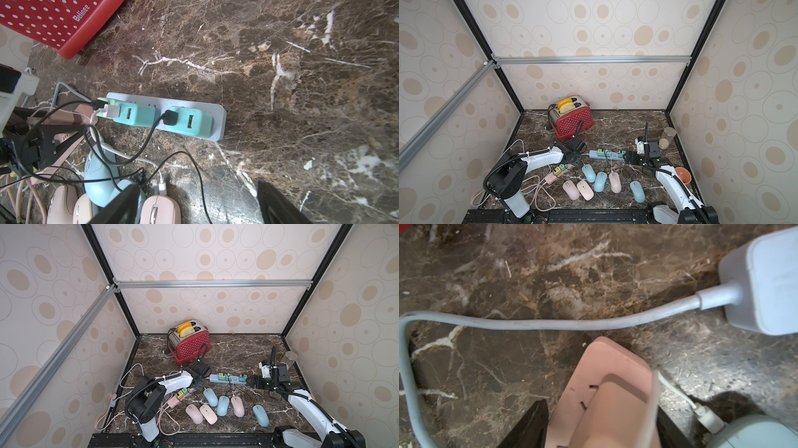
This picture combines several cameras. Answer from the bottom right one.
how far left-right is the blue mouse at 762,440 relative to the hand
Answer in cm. 8.8 to the right
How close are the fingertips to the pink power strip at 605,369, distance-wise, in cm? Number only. 2.7
